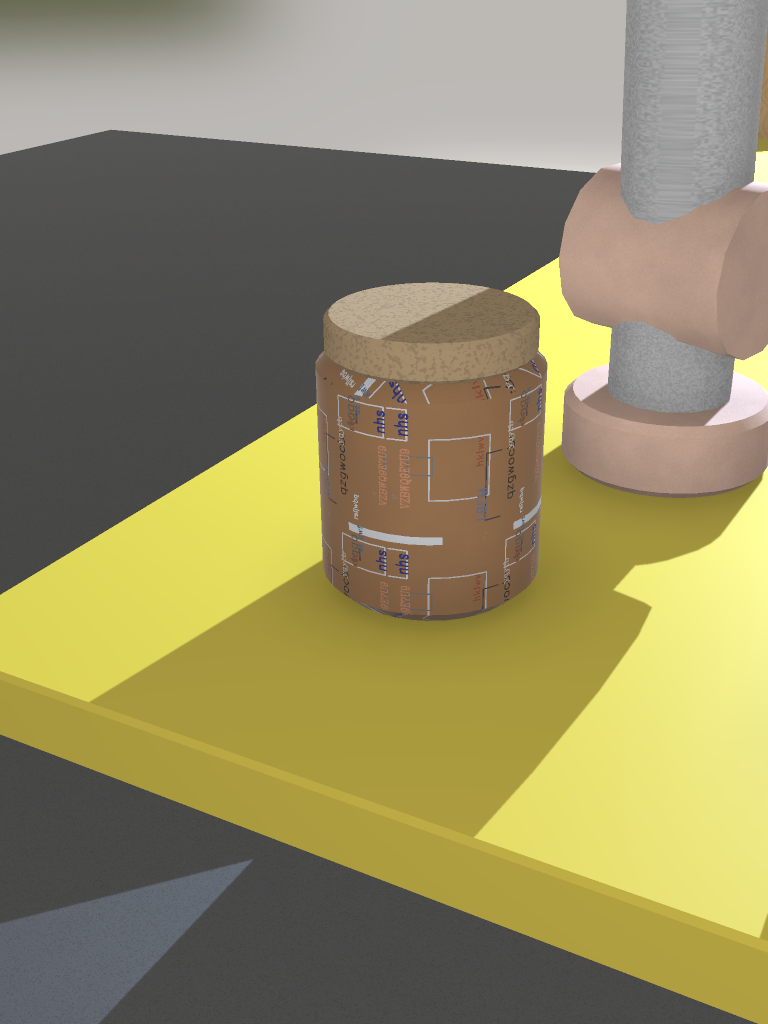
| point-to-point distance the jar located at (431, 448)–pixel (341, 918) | 42.3 inches |
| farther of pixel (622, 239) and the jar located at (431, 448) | pixel (622, 239) |
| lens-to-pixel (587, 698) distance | 17.0 inches |
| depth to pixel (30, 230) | 172.5 inches |
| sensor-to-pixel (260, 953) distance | 53.5 inches |
